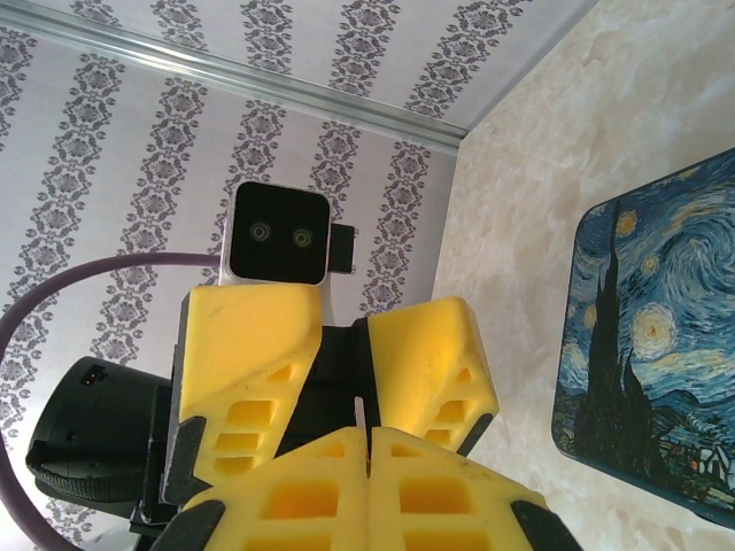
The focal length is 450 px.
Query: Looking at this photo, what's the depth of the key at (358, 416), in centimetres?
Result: approx. 17.1 cm
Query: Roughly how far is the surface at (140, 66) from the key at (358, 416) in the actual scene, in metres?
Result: approx. 0.802 m
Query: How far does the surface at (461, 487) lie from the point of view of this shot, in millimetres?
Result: approx. 70 mm
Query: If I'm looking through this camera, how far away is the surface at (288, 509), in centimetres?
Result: approx. 7.3 cm
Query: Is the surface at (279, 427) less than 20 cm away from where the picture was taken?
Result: yes
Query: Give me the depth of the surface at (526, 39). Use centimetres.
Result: approx. 55.8 cm
